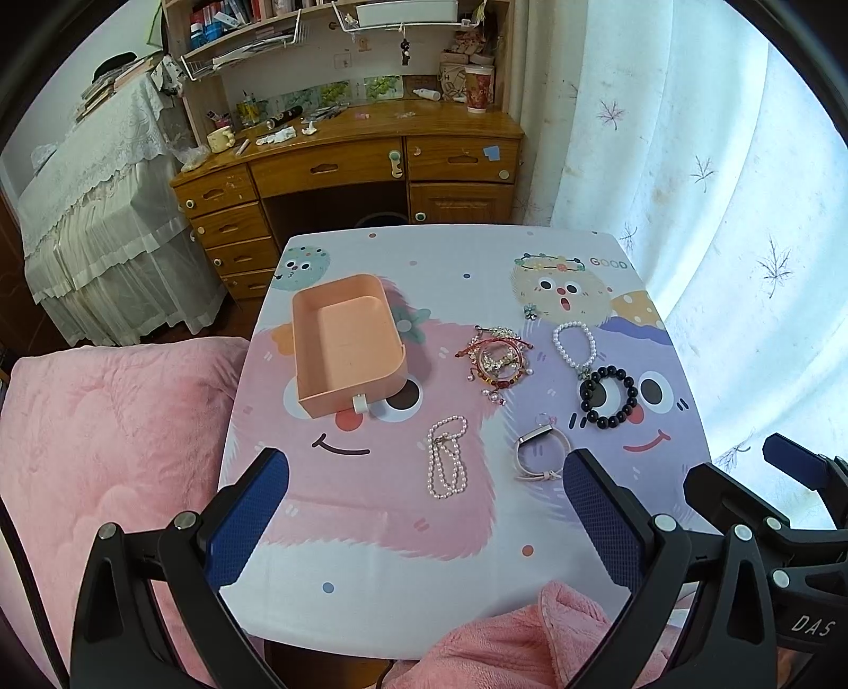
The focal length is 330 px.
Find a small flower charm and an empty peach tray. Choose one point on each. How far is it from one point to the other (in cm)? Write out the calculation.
Small flower charm: pixel (530, 312), depth ≈ 45.6 cm
Empty peach tray: pixel (347, 345), depth ≈ 43.7 cm
Difference across the image ≈ 26.3 cm
Depth difference = 45.6 - 43.7 = 1.9 cm
Total distance = √(difference across the image² + depth difference²) = √(26.3² + 1.9²) = 26.4 cm
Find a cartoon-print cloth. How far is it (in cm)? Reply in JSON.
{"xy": [461, 530], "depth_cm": 30.8}
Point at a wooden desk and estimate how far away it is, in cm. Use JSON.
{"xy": [349, 158], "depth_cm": 81.9}
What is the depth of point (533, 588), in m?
0.267
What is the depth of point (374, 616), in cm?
25.8
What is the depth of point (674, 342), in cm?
41.7
